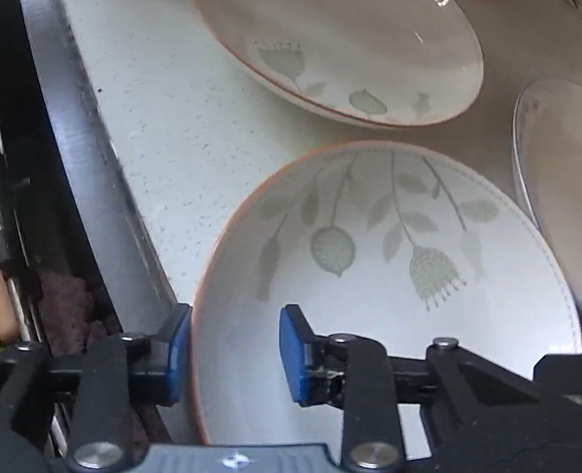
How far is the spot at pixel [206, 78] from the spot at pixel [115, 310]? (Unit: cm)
13.3 cm.
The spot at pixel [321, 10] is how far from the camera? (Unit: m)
0.289 m.
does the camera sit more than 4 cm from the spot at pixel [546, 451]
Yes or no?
Yes.
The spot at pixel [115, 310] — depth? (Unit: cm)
18.0 cm.
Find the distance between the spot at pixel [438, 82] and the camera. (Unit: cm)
27.0 cm.
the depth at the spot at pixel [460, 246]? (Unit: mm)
224 mm.
